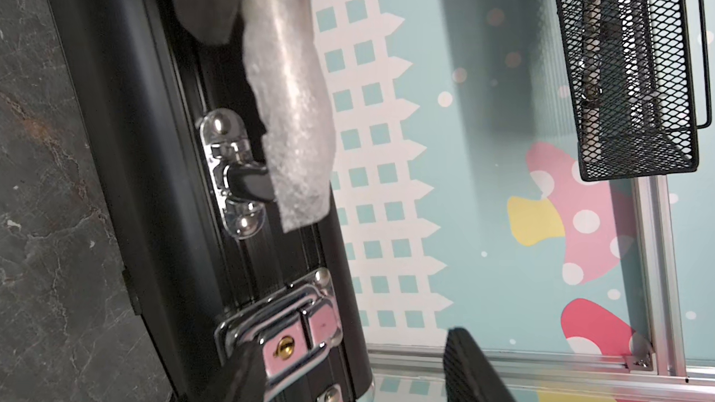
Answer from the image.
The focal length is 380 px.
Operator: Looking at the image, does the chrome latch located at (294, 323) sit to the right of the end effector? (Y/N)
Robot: N
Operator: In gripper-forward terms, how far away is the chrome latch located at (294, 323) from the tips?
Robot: Estimated 1.9 centimeters.
